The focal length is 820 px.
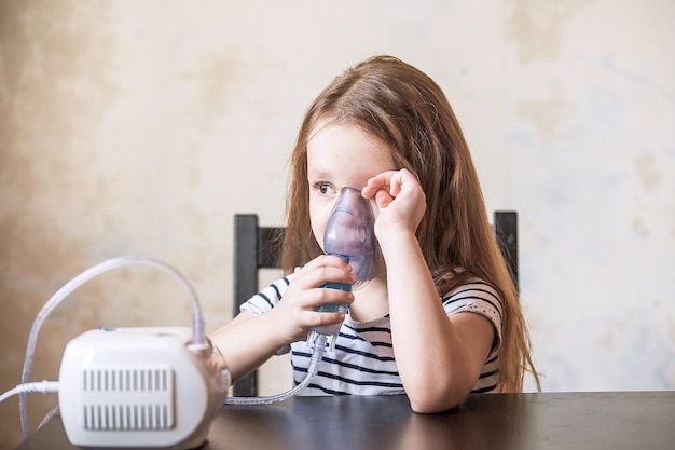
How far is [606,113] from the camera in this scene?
2061mm

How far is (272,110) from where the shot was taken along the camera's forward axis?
202 cm

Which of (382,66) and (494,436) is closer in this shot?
(494,436)

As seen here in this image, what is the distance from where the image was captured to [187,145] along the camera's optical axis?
6.61 feet

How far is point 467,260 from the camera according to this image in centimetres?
117

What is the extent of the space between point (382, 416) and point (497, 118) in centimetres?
145

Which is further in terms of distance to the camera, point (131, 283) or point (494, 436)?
point (131, 283)

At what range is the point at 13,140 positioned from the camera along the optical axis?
79.2 inches

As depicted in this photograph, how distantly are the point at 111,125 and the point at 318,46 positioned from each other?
0.54 m

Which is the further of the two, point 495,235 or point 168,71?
point 168,71

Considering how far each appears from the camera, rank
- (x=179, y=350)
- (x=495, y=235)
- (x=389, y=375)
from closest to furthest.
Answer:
(x=179, y=350) → (x=389, y=375) → (x=495, y=235)

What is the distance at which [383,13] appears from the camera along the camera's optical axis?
6.67ft

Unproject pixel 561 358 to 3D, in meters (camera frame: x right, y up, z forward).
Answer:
(0.56, -0.34, 2.07)

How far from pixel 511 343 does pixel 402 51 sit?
107cm

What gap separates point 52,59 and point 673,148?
1554mm

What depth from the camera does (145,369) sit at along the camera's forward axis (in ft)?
1.77

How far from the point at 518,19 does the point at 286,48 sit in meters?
0.58

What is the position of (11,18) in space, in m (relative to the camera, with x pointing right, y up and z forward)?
(-0.79, 0.50, 2.01)

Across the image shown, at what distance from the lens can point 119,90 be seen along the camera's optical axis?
201 centimetres

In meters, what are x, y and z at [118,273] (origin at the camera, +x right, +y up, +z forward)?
(-0.54, -0.12, 2.01)

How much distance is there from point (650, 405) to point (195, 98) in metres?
1.50

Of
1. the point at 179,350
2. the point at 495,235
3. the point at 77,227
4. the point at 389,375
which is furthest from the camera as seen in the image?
the point at 77,227

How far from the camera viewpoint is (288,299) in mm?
842
